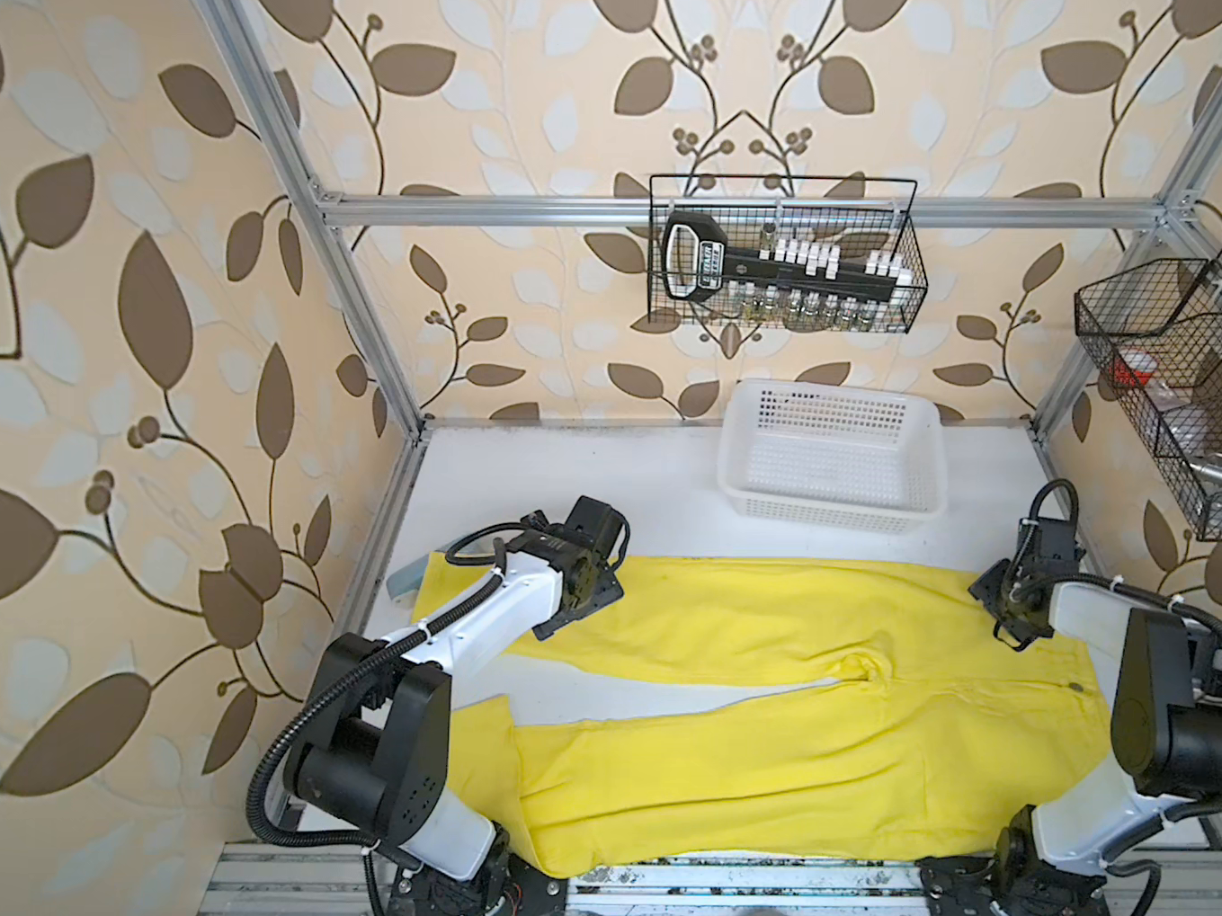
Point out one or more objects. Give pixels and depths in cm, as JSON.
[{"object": "white plastic basket", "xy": [813, 454], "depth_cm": 118.2}]
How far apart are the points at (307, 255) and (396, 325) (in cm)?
17.6
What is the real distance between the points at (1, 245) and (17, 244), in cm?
1.2
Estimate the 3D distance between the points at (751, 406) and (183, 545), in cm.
82.8
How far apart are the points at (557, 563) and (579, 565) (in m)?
0.033
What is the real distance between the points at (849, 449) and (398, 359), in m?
0.812
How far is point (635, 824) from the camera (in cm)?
78.9
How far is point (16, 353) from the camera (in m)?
0.541
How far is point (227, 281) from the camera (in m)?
0.787
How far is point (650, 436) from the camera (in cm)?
122.1
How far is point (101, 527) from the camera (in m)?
0.621
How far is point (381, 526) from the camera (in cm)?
114.3
